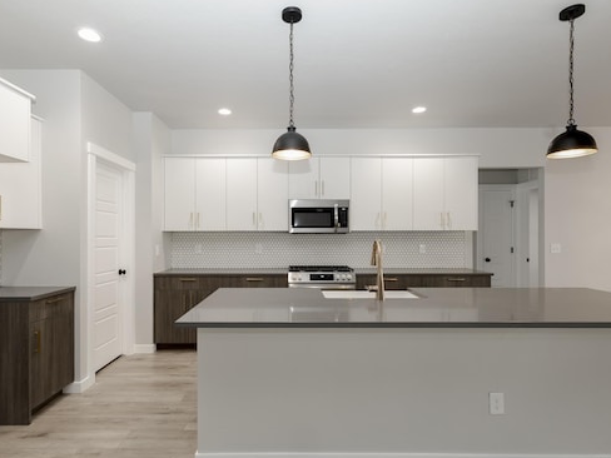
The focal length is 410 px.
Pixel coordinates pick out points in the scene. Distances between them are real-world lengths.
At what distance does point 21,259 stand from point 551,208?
577 cm

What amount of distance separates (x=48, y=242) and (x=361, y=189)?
3284 millimetres

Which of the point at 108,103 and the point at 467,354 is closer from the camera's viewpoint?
the point at 467,354

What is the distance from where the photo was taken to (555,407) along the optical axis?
2.24 meters

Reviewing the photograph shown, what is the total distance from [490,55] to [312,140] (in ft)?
7.90

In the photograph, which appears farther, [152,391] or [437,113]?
[437,113]

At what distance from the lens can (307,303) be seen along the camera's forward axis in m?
2.48

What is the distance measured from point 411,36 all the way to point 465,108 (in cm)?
186

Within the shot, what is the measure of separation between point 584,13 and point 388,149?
9.03 feet

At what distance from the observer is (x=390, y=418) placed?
223 cm

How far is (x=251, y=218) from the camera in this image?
492 centimetres

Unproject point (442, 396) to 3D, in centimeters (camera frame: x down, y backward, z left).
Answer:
(90, -224, -73)

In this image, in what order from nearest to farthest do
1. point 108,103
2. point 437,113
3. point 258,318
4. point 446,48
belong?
point 258,318 → point 446,48 → point 108,103 → point 437,113

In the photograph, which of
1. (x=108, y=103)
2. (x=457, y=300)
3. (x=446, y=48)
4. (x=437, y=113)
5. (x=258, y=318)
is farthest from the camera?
(x=437, y=113)

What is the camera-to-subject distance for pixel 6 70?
3.29 m

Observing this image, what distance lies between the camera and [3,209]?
286cm

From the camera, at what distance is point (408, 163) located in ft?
16.4

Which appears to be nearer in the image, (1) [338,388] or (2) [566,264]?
(1) [338,388]

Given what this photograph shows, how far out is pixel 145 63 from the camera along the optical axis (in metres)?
3.27

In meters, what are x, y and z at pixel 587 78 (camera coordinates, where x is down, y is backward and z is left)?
(-1.30, -3.73, -2.44)

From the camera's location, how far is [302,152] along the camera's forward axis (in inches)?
114

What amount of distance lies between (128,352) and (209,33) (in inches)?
133

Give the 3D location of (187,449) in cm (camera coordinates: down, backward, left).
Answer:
(132, -241, 71)
